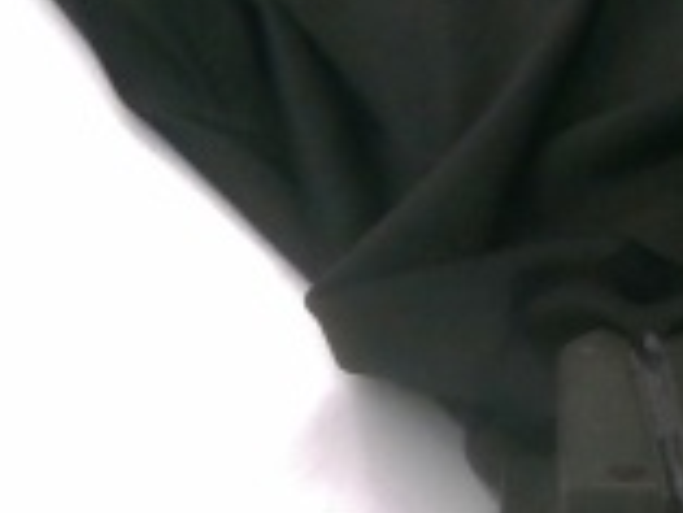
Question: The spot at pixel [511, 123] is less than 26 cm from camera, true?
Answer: yep

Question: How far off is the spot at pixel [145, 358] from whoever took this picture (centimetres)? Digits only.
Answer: 14.7

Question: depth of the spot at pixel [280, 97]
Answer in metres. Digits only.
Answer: 0.161

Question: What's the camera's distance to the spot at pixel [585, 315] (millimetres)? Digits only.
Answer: 117

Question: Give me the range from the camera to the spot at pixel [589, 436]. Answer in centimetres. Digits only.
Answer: 8.2

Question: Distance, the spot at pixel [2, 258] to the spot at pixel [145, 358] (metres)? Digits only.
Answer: 0.028

